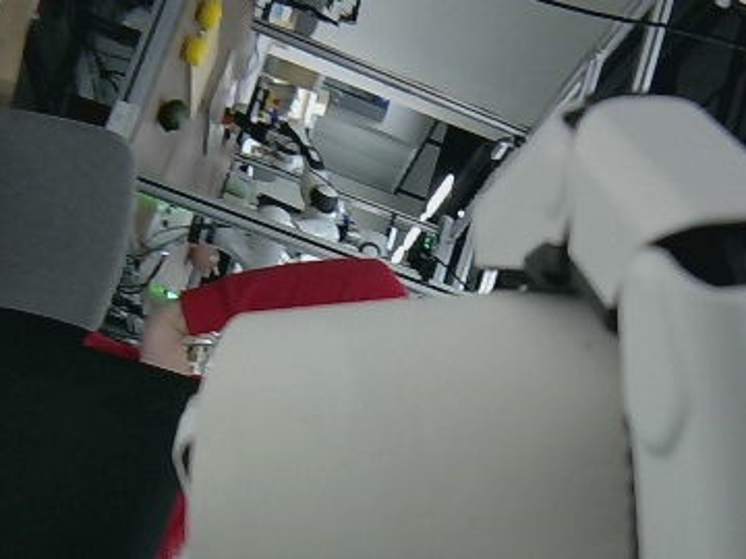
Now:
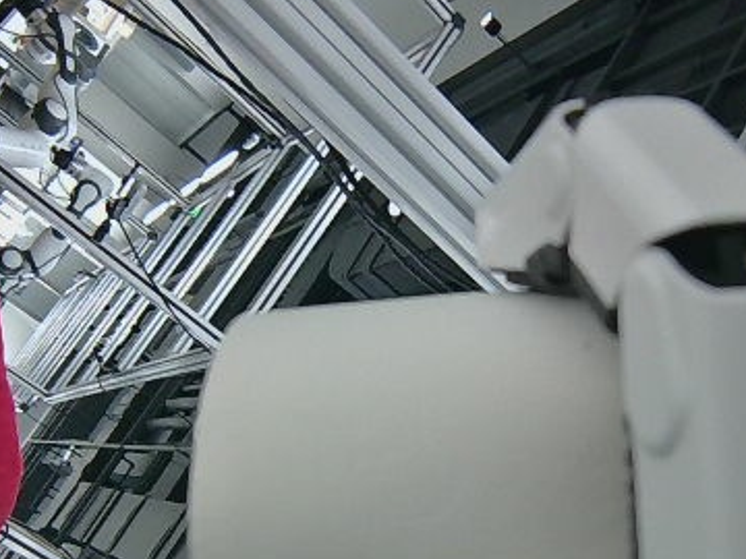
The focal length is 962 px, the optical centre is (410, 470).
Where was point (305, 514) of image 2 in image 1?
moved
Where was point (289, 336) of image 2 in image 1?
moved
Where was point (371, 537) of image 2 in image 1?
moved
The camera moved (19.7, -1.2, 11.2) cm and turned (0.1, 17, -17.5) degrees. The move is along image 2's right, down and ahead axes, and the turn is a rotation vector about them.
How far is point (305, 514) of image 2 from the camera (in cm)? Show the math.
Match in image 1: it moved, so can't triangulate
Depth by eye: about 10.8 cm
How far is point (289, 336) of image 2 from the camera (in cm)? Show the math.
Match in image 1: it moved, so can't triangulate
Depth by eye: about 11.8 cm
